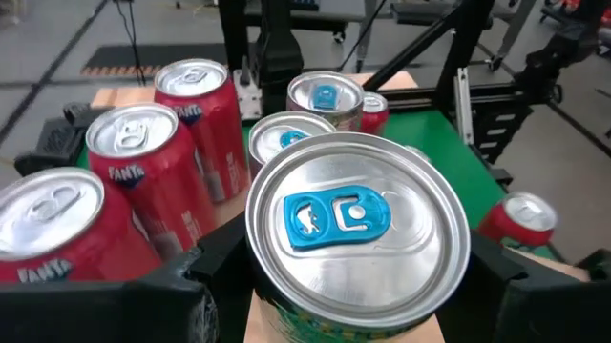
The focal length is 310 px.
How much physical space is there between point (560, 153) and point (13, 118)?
11.221 ft

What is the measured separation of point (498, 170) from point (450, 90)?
19.3 cm

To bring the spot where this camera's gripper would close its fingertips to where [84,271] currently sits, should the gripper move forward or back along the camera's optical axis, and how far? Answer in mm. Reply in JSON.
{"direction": "forward", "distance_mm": 39}

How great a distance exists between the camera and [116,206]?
0.16 meters

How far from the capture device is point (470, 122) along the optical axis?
24.51 inches

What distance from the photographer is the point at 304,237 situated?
0.08 m

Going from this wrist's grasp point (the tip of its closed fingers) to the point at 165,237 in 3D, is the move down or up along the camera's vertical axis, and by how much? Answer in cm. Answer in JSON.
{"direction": "down", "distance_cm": 2.7}

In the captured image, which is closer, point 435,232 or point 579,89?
point 435,232

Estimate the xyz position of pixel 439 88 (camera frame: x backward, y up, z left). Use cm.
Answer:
(-65.6, 18.5, -28.0)

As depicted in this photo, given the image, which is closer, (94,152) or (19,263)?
(19,263)

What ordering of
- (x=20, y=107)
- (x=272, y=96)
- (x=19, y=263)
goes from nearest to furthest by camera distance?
(x=19, y=263), (x=272, y=96), (x=20, y=107)

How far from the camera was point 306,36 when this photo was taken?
9.172 ft

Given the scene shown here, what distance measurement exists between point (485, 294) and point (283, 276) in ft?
0.15

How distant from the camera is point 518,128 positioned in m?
0.75

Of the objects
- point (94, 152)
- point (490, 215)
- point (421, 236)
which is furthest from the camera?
point (490, 215)

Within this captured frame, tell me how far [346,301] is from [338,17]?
959 millimetres

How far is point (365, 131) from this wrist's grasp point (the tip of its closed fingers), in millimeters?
391

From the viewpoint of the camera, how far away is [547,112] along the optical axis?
7.206 feet

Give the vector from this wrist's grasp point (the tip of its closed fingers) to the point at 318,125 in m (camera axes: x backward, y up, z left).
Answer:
(-0.073, 0.048, 0.004)

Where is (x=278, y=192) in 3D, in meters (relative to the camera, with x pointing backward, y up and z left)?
(-0.085, -0.005, 0.008)

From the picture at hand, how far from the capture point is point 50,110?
6.528ft

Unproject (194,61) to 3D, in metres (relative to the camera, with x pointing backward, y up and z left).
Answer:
(-0.253, 0.093, 0.093)

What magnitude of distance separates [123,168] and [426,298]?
0.18 m

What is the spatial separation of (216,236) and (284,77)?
54.3 centimetres

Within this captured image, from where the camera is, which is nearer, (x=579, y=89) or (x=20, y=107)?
(x=20, y=107)

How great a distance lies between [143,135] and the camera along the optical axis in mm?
191

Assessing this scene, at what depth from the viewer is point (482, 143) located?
0.77 m
